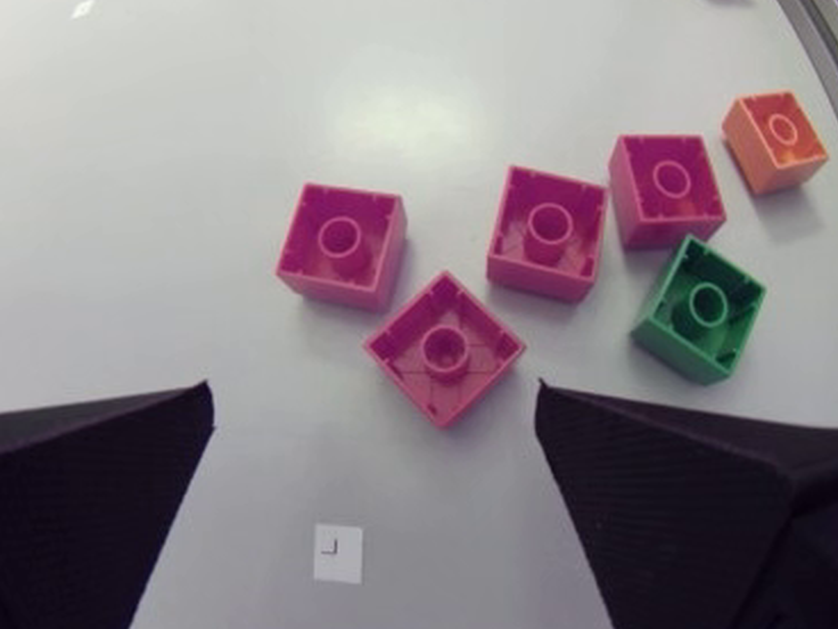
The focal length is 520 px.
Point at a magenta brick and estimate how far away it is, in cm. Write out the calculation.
Position in the image: (447, 349)
Edges: (404, 305), (485, 391)
Size in the image = √((485 − 404)² + (391 − 305)²) = 118 px
Real size ≈ 3.3 cm
Distance from the camera = focal length × real size / size in the image = 520 × 3.3 / 118 = 14.5 cm
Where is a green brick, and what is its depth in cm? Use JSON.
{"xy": [700, 311], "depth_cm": 13.6}
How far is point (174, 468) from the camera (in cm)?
8.7
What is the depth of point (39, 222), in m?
0.211
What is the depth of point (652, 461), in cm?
6.0
